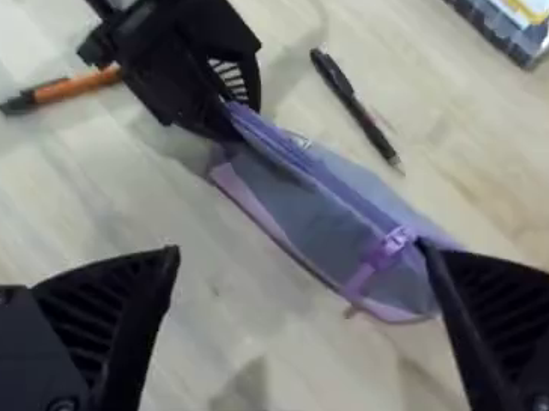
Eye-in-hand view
What is the depth value of the surface at x=527, y=286? Answer in centimeters.
=> 14.5 centimeters or so.
Estimate the true distance between the surface at x=490, y=244 and the surface at x=349, y=155. Answer in centimeters.
=> About 14.1 centimeters apart.
how far away is the surface at x=527, y=286 from the surface at x=156, y=178
Answer in centimeters.
=> That's roughly 37.5 centimeters.
